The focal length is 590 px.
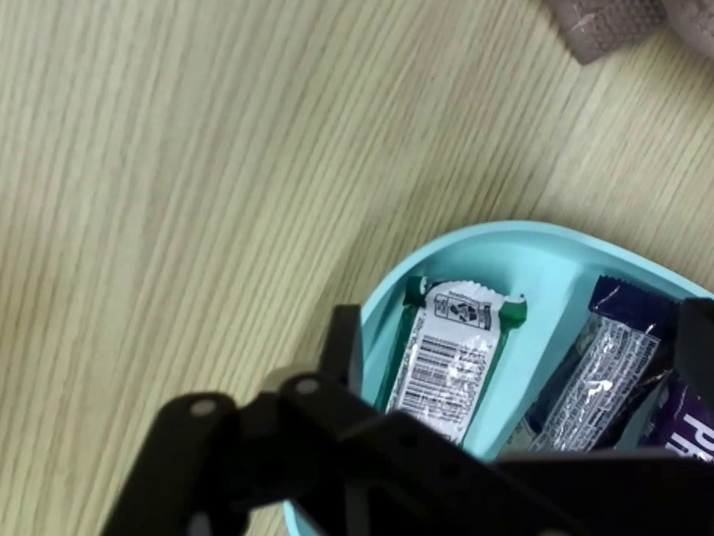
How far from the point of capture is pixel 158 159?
0.756 ft

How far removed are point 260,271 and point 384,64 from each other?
3.73 inches

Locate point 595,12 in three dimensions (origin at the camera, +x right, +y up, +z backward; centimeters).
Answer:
(8.4, 9.1, -20.1)

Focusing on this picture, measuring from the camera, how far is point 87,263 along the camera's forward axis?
9.61 inches

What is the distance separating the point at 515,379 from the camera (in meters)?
0.26

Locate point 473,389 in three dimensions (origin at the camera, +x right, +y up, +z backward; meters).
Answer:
(0.045, -0.046, -0.223)

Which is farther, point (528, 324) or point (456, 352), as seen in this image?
point (528, 324)

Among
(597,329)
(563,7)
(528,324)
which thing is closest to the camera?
(563,7)

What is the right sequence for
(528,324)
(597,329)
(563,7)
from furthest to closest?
(528,324)
(597,329)
(563,7)

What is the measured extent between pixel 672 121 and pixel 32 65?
9.43 inches

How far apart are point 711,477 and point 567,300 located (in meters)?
0.16

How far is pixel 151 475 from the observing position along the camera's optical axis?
93 millimetres

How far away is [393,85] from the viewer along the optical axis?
0.719 feet

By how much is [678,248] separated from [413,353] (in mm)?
121

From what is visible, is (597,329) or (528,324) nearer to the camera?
(597,329)

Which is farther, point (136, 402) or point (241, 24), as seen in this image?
point (136, 402)

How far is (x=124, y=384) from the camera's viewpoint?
0.26m

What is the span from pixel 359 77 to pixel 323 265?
0.246 ft

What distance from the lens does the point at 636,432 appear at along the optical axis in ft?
0.76

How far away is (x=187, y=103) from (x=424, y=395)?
0.14m

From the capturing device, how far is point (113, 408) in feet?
0.87

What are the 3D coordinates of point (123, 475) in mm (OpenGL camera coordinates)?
(-103, -92, -274)

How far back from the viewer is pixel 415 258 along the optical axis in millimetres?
219
